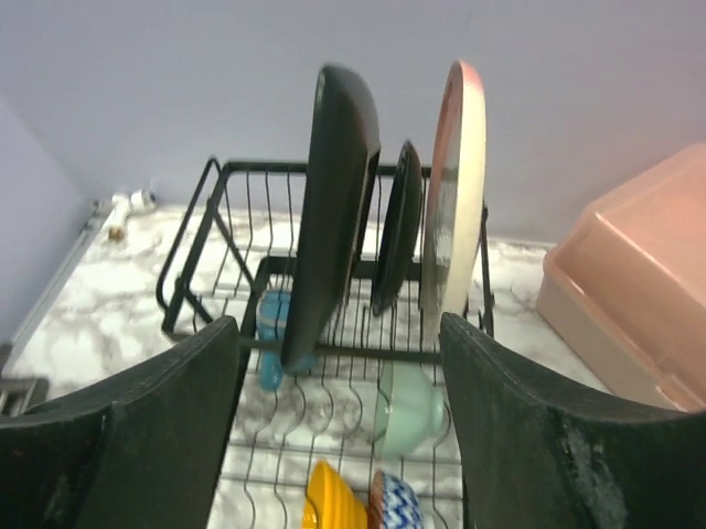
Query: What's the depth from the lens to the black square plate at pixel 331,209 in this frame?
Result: 24.7 cm
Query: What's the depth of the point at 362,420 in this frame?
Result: 54.2 cm
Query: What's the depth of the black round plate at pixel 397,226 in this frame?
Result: 31.2 cm
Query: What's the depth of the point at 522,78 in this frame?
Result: 48.1 cm
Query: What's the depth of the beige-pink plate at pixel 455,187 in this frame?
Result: 24.6 cm
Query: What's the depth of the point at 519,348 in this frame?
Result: 58.1 cm
